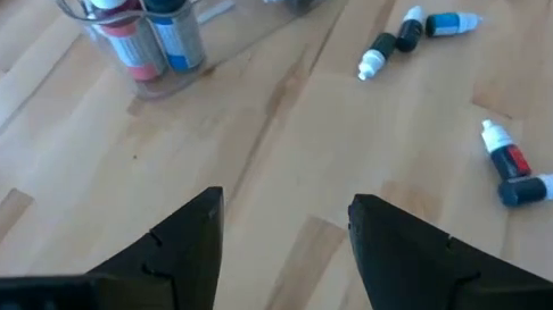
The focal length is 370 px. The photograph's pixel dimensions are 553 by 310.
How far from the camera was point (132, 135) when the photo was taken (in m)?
0.302

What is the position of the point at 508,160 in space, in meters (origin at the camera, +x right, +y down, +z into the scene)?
(0.165, 0.004, 0.271)

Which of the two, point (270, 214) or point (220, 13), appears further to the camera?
point (220, 13)

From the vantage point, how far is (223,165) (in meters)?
0.290

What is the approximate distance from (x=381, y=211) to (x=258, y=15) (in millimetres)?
306

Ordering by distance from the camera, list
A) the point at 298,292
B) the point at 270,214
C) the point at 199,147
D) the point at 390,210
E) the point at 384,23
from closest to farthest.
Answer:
the point at 390,210 < the point at 298,292 < the point at 270,214 < the point at 199,147 < the point at 384,23

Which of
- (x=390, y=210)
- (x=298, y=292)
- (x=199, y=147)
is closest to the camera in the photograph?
(x=390, y=210)

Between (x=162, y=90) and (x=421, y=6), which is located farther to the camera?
(x=421, y=6)

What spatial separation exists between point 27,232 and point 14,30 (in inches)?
8.65

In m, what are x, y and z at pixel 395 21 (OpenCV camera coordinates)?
(0.112, -0.127, 0.349)

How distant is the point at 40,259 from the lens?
261 mm

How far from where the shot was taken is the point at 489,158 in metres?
0.289

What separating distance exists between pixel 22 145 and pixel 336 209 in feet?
0.869

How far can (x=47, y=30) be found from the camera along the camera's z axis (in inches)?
13.90

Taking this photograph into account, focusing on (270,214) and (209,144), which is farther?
(209,144)

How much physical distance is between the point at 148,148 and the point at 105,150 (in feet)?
0.120

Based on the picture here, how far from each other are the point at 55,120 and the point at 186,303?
12.04 inches

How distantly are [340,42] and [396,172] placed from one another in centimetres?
13.2

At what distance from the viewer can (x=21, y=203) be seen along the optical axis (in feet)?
0.913

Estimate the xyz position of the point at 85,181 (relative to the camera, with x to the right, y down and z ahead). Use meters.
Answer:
(-0.152, 0.021, 0.285)

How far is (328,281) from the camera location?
0.833ft

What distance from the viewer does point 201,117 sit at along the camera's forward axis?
30.8cm

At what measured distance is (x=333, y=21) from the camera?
1.151 ft
